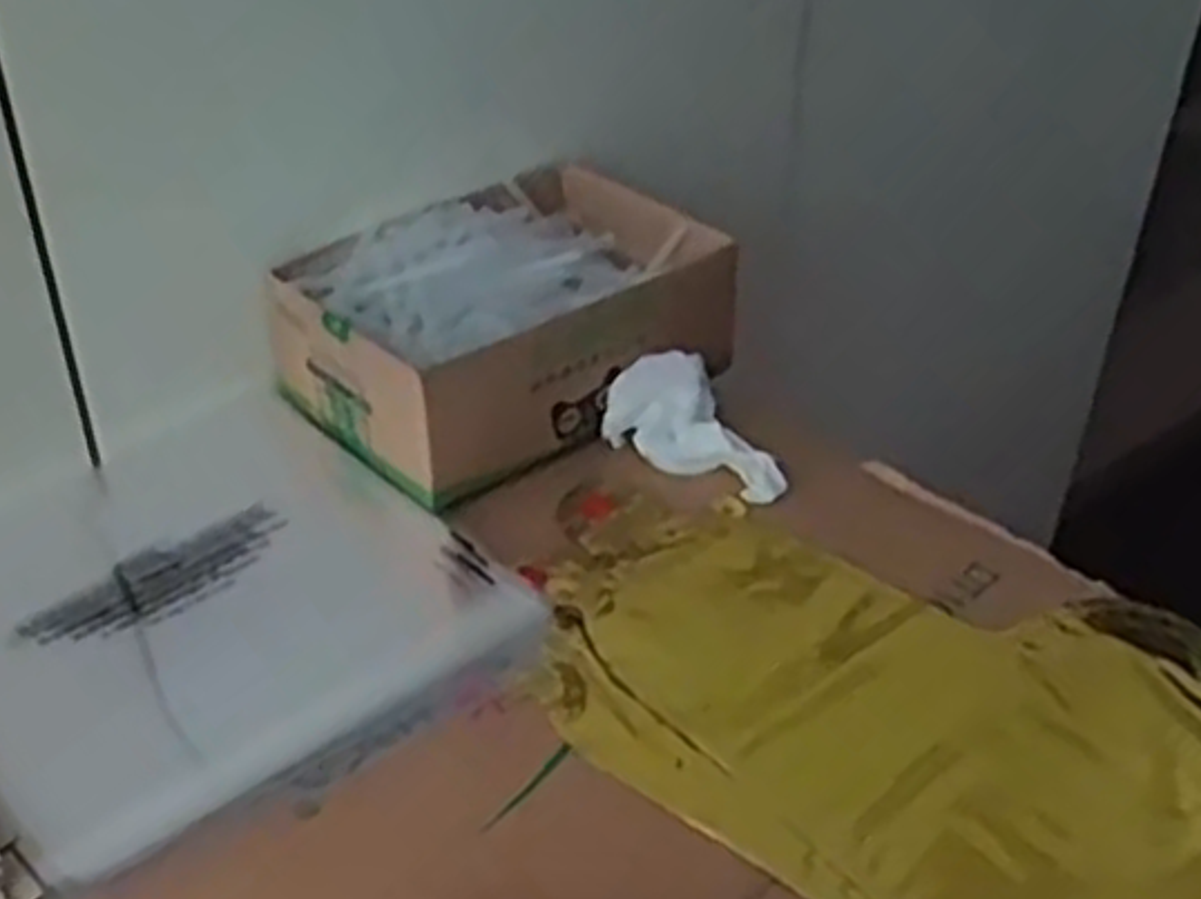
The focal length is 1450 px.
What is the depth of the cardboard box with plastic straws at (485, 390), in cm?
68.2
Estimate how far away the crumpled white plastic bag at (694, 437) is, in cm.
63.4
